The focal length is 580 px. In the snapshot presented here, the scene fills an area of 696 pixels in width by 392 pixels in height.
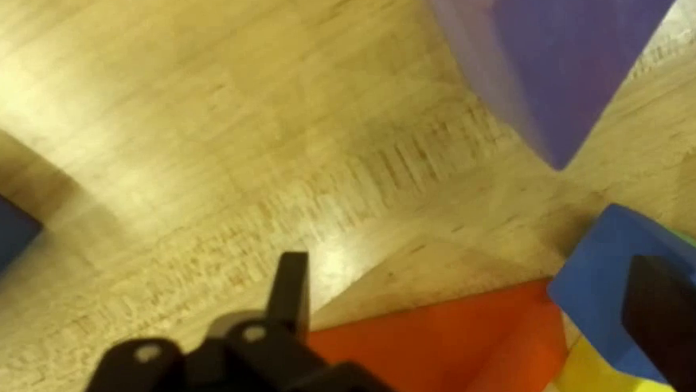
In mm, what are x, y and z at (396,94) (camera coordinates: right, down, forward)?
(15, -32, 184)

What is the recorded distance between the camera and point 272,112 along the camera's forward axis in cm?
18.5

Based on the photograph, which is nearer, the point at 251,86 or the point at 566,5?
the point at 566,5

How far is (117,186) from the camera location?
19.3cm

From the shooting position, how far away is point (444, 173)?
7.69 inches

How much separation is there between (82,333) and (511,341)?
6.05 inches

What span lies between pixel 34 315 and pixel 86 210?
1.89 inches

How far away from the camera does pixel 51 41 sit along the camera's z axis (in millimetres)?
174

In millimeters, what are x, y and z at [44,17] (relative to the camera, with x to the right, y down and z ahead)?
(-87, -51, 171)

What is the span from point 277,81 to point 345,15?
29mm

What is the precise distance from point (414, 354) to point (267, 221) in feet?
0.220

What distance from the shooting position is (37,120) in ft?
0.600

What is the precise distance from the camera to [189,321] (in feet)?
0.705

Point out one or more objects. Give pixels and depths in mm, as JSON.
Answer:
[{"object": "blue block", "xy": [609, 284], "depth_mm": 179}, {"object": "yellow block", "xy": [621, 388], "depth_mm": 192}, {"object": "purple block", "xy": [584, 18], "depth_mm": 133}]

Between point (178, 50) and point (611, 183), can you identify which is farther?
point (611, 183)

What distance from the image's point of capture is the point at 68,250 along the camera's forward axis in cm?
20.1

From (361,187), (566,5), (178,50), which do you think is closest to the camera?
(566,5)

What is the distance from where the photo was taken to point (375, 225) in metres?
0.202
